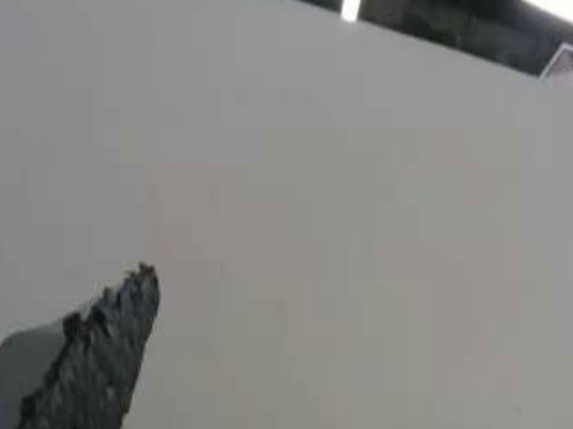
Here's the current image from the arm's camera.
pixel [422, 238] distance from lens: 7.9ft.
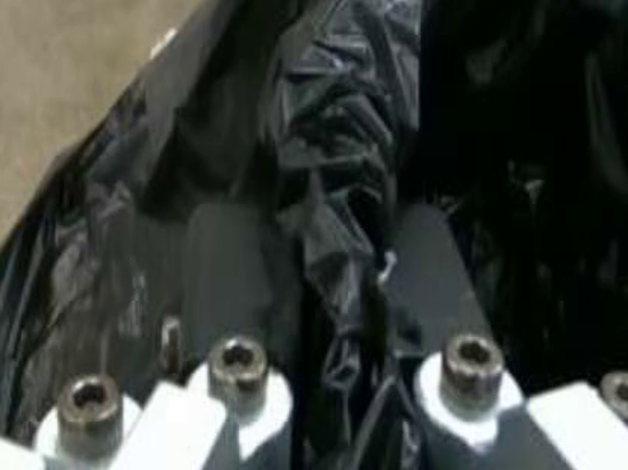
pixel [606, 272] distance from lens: 0.7ft.
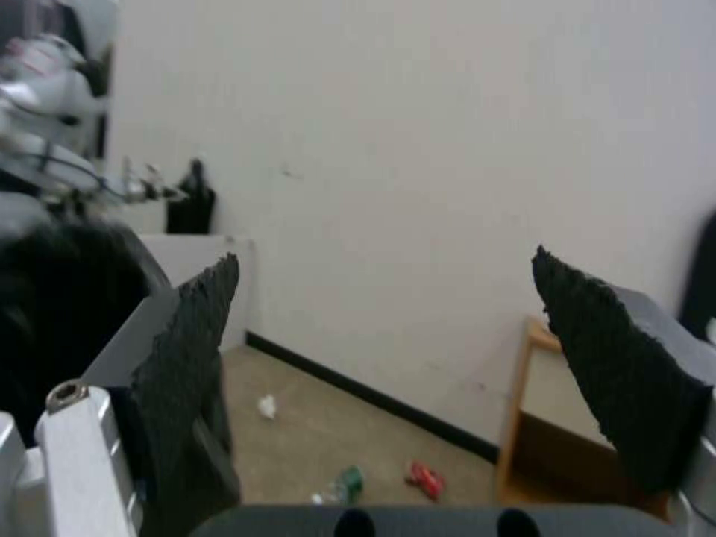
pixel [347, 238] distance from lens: 5.2ft.
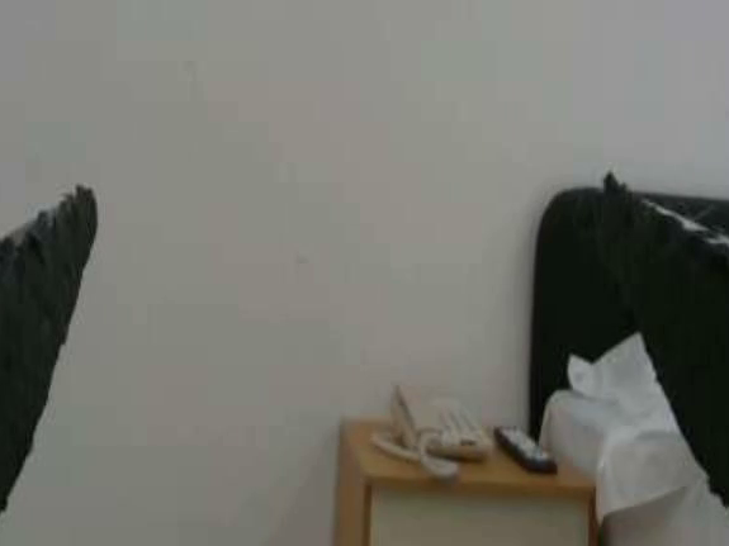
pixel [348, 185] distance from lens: 4.5ft.
